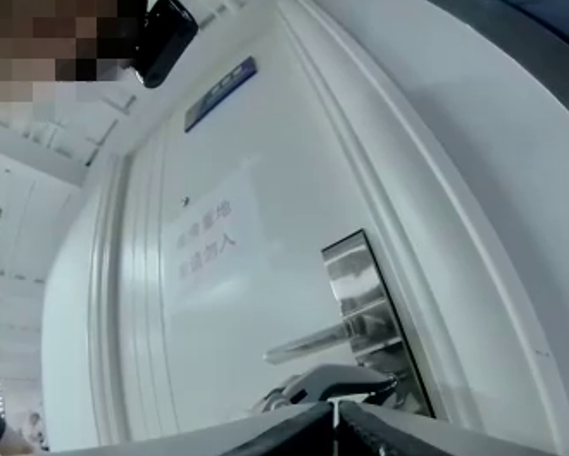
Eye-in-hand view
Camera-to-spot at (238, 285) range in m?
0.446

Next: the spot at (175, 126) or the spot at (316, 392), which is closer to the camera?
spot at (316, 392)

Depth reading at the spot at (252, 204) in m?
0.499

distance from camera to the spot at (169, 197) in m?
0.722

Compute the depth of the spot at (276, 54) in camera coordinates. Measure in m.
0.685

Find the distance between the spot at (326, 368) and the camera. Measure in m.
0.204

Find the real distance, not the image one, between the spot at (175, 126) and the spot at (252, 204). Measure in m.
0.602

